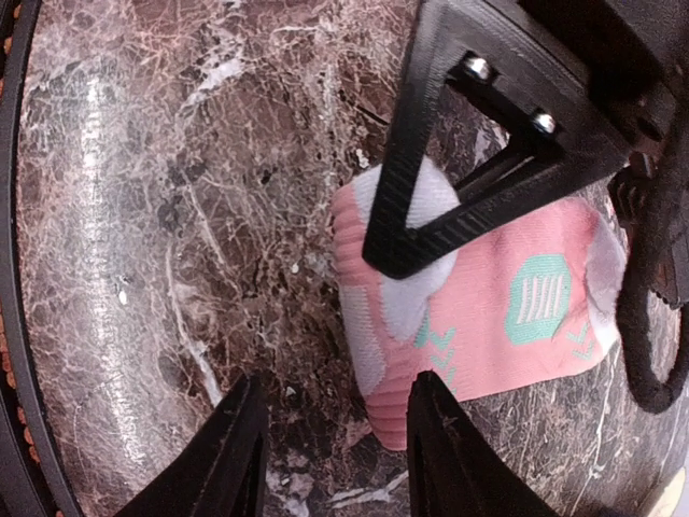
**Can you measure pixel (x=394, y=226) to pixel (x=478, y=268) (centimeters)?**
6

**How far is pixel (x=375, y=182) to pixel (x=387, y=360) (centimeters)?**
6

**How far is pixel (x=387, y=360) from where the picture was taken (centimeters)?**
12

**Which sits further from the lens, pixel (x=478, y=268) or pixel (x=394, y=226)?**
pixel (x=478, y=268)

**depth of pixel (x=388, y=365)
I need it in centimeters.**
12

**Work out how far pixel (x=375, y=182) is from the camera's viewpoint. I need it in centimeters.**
10

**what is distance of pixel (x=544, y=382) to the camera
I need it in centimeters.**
19

